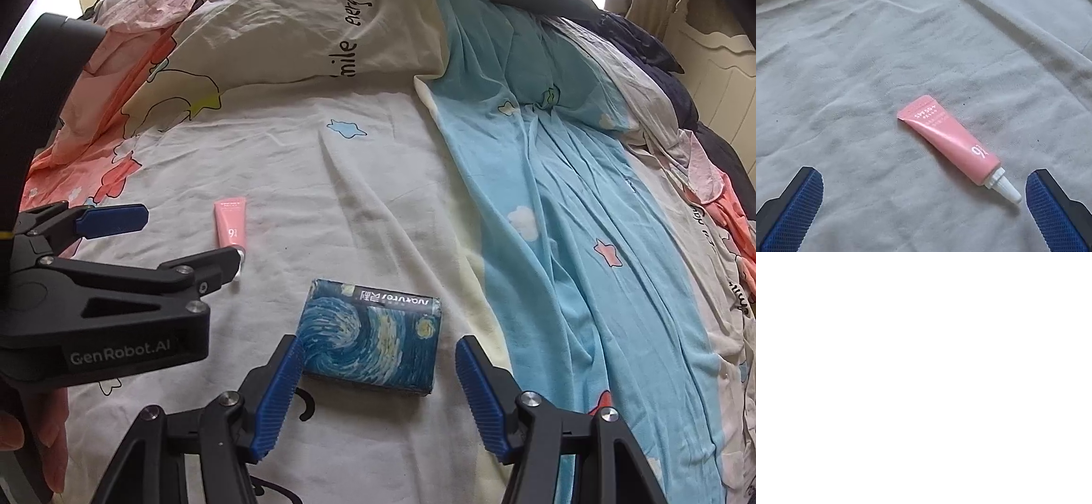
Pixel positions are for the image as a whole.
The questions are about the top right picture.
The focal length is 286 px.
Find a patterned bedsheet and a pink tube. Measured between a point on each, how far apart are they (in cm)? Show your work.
Patterned bedsheet: pixel (842, 54), depth ≈ 17.4 cm
Pink tube: pixel (955, 144), depth ≈ 13.5 cm
Offset across the image ≈ 8.3 cm
Depth offset = 17.4 − 13.5 = 3.9 cm
Total distance = √(offset across the image² + depth offset²) = √(8.3² + 3.9²) = 9.2 cm
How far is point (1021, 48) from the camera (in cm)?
17.0
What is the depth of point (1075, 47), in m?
0.17
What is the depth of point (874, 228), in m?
0.12
